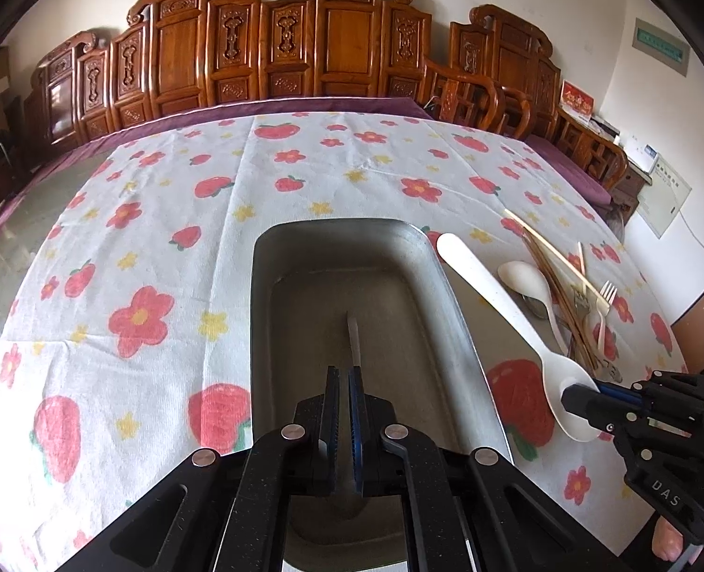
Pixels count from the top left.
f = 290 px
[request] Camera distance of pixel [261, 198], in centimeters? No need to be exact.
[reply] Roughly 31 centimeters from the viewpoint.
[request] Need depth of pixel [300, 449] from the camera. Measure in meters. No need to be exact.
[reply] The depth is 0.07 meters.
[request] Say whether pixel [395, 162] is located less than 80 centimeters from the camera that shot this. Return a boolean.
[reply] true
